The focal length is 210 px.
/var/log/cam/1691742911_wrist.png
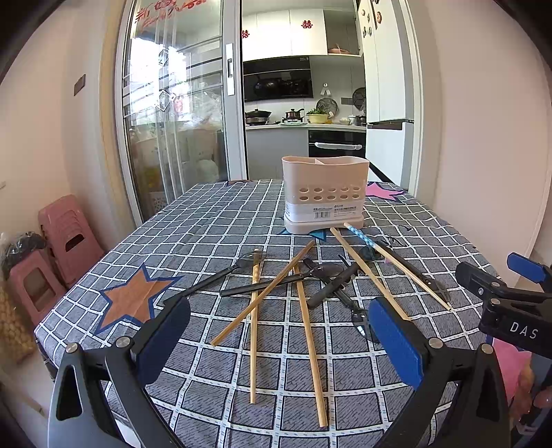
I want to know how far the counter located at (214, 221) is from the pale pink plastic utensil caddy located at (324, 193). The distance is about 24 centimeters.
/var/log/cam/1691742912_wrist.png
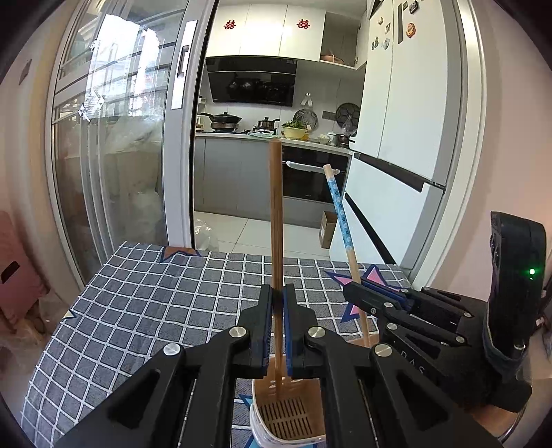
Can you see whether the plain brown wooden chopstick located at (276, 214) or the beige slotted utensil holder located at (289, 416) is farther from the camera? It would be the beige slotted utensil holder.
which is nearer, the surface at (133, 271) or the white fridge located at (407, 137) I'd say the surface at (133, 271).
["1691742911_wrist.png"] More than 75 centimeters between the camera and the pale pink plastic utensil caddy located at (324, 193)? Nope.
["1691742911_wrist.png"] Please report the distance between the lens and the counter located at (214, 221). I'd estimate 45 centimeters.
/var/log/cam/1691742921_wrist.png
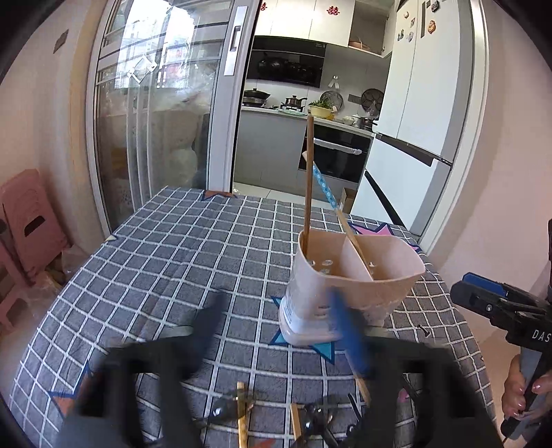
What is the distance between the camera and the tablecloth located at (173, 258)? The depth is 34 centimeters.
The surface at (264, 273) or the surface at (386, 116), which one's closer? The surface at (264, 273) is nearer.
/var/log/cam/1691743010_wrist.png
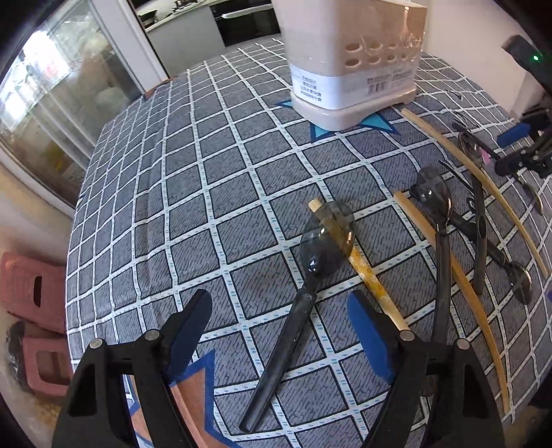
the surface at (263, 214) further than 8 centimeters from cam Yep.
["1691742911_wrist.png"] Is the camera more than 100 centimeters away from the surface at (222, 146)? Nope.
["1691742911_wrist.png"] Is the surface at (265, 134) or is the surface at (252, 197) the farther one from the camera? The surface at (265, 134), it's more distant.
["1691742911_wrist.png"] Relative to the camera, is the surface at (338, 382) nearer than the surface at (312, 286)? Yep.
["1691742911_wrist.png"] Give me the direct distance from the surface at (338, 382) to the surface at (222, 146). Roughly 82 centimeters.
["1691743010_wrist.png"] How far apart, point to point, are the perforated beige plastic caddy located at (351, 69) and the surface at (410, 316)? Roughly 18 centimeters.
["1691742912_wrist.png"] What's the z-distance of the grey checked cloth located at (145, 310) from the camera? About 31 centimeters.
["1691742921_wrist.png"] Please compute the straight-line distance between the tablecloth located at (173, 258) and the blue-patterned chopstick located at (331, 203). roughly 28 centimeters
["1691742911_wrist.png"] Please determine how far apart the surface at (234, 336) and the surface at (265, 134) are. The distance is about 213 centimeters.
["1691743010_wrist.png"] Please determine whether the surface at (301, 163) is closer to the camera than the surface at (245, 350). Nope.
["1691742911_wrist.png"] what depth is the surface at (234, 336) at Depth: 20 centimeters.
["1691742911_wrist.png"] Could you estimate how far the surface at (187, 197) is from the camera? Estimated at 65 centimeters.
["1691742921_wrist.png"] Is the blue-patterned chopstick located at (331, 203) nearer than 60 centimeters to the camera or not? Yep.
